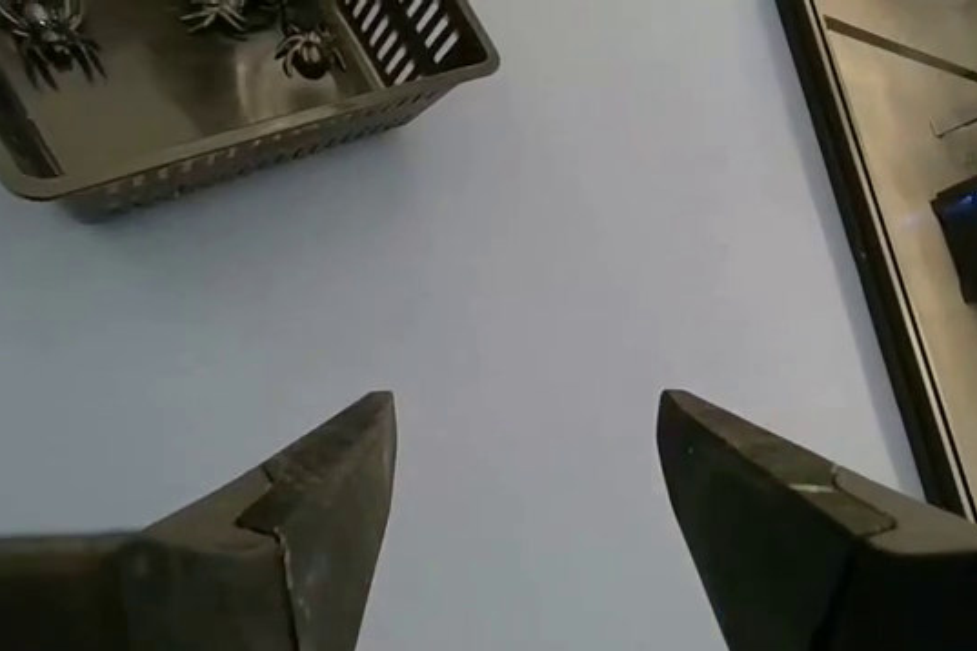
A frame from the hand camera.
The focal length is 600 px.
would 7.9 cm of forward travel leave the gripper short of the dark spider at pixel (53,46)
Options: No | Yes
Yes
Report the horizontal and vertical correction that brings the gripper in line with the dark spider at pixel (53,46).
Options: right by 15 cm; down by 7 cm | right by 15 cm; up by 7 cm | left by 15 cm; down by 7 cm | left by 15 cm; up by 7 cm
left by 15 cm; up by 7 cm
